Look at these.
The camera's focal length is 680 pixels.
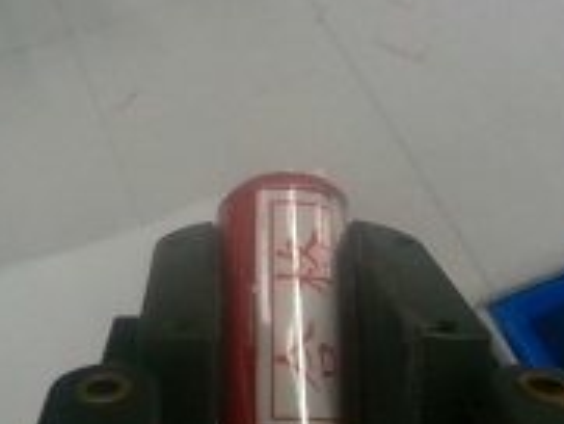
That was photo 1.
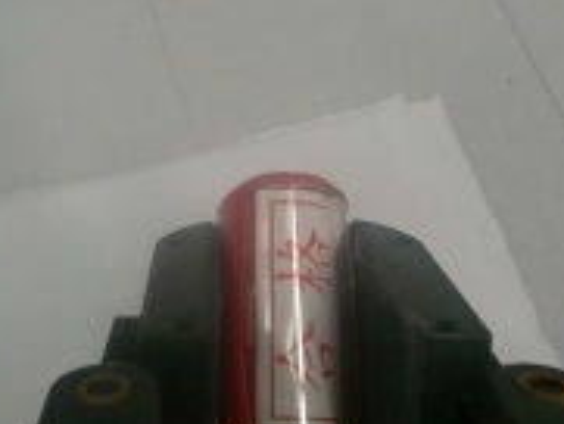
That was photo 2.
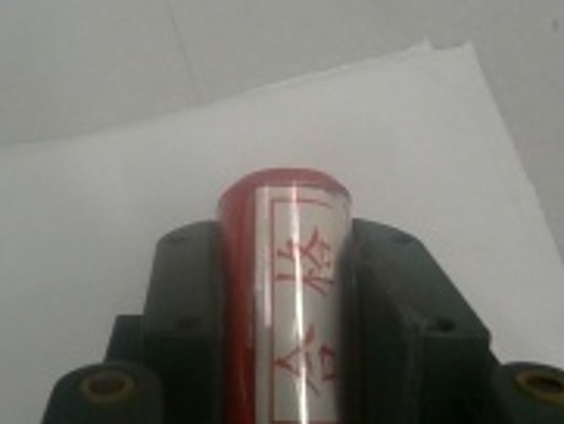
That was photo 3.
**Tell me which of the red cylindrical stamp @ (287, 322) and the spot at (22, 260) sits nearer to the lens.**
the red cylindrical stamp @ (287, 322)

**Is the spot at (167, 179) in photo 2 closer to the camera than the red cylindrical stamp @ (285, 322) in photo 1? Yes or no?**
no

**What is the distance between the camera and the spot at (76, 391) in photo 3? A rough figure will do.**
~7 cm

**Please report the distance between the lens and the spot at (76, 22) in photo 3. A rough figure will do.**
~15 cm

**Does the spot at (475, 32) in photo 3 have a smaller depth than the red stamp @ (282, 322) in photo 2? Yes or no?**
no

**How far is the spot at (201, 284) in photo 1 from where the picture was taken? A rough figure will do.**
~9 cm

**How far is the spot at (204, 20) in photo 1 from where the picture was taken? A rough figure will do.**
~26 cm

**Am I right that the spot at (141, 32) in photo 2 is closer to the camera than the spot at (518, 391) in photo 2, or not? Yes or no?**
no

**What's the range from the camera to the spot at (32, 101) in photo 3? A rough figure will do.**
~15 cm

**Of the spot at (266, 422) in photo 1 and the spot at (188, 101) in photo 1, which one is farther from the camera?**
the spot at (188, 101) in photo 1

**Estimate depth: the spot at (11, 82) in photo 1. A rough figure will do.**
~24 cm

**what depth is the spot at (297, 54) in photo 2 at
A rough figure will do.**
~18 cm

